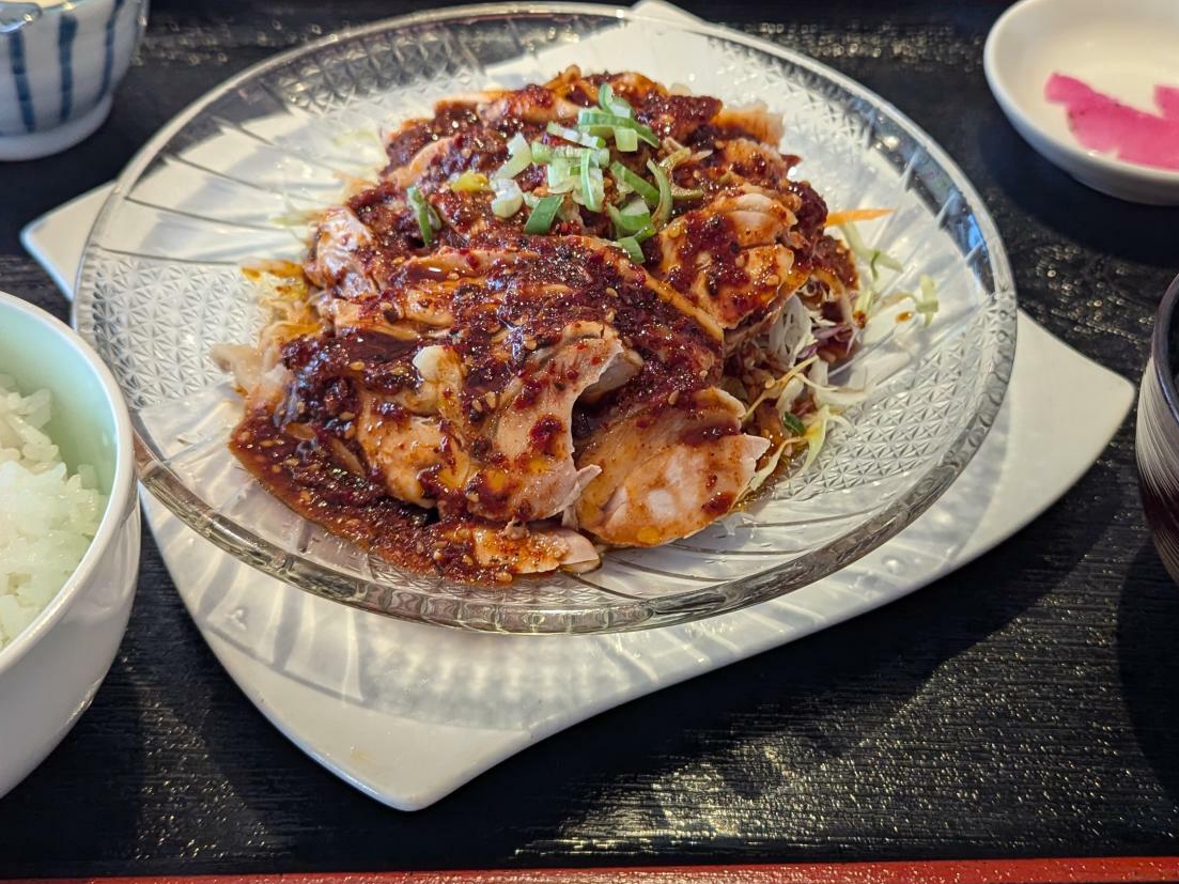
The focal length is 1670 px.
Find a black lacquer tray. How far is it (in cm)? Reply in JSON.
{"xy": [795, 731], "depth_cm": 32.4}
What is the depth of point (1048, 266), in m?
0.423
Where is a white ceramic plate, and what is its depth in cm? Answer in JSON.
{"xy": [560, 680], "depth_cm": 32.1}
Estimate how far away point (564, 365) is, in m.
0.336
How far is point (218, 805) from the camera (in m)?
0.307
